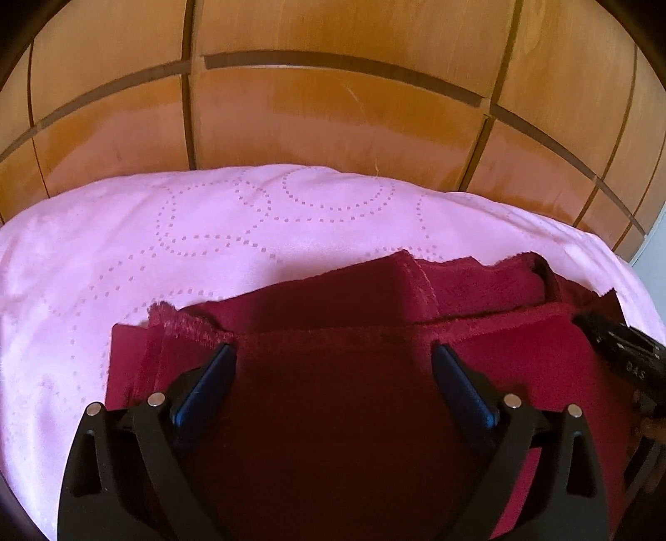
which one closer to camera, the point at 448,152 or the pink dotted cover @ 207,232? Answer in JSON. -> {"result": "pink dotted cover @ 207,232"}
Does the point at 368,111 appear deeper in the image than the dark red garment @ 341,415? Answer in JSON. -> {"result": true}
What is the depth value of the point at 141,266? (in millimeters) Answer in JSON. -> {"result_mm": 144}
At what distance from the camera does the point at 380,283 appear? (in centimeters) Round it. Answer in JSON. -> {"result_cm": 15}
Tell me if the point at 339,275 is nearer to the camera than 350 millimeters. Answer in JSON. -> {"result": true}
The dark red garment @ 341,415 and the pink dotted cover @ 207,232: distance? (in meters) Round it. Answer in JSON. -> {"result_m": 0.15}
